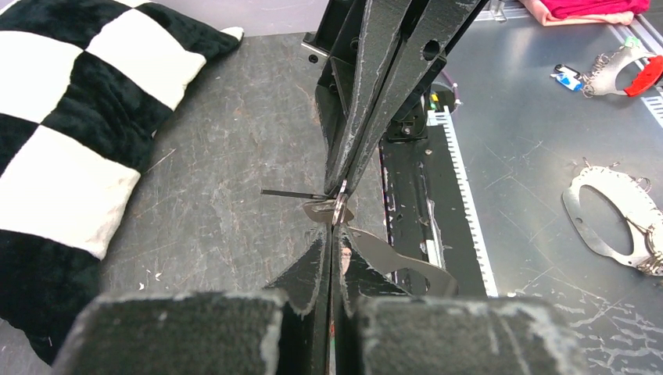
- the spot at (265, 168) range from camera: 22 inches
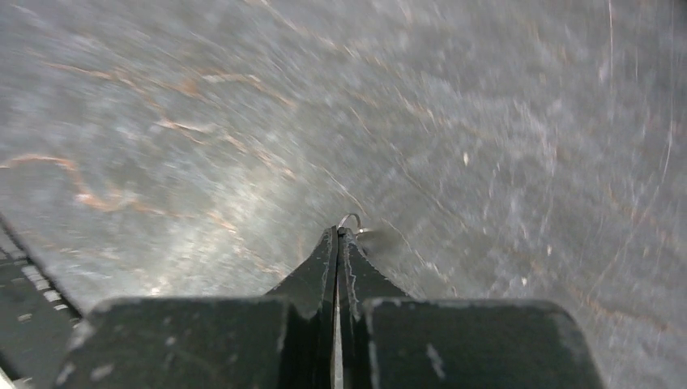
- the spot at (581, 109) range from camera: 9 inches
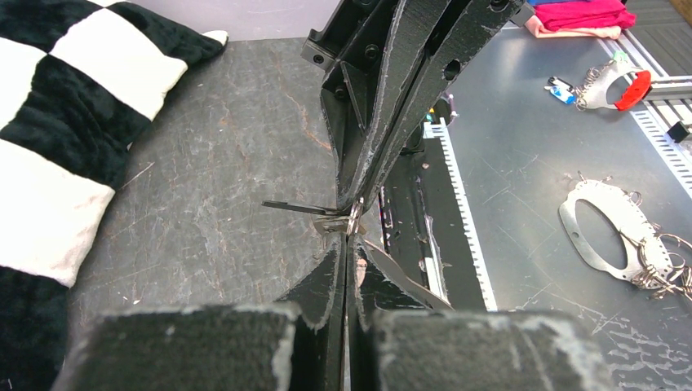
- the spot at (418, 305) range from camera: 3 inches
